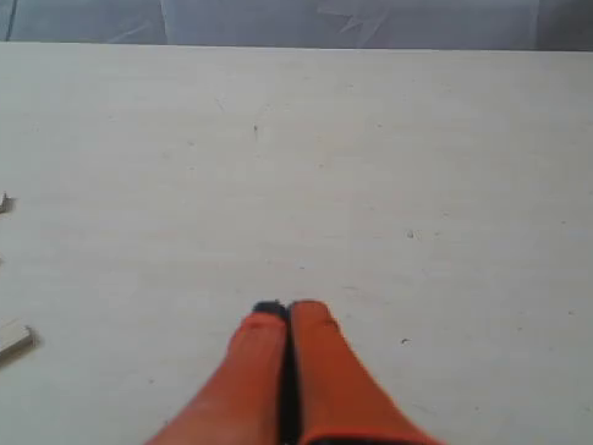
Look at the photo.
Question: From where the camera sits, does point <212, 113> lie nearer than point <204, 372>?
Answer: No.

Question: Which one's nearer, point <461, 9> or point <149, 327>?
Answer: point <149, 327>

Question: Can you tell me which is farther away, point <22, 131> or point <56, 272>?
Answer: point <22, 131>

Question: How far is point <444, 228> from me, looking through this camera? (in millimeters)
Answer: 424

